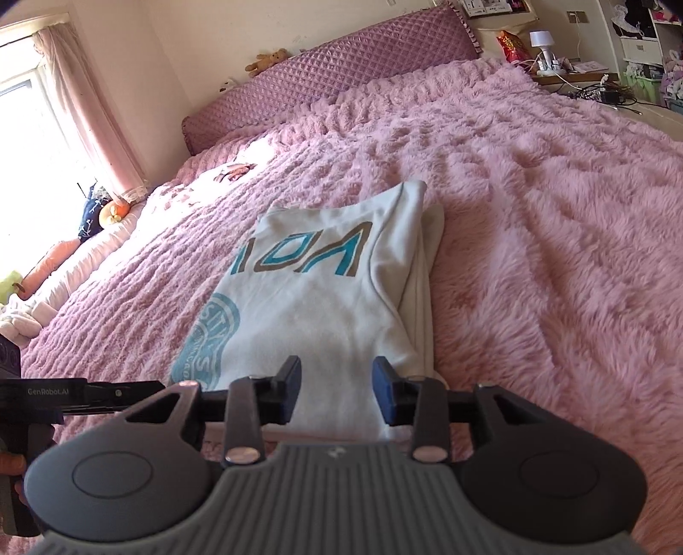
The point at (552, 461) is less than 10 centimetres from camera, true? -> yes
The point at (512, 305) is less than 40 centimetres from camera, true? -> yes
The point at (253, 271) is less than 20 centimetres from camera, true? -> no
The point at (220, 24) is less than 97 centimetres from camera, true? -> no
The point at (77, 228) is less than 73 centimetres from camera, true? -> no
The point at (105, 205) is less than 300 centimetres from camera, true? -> yes
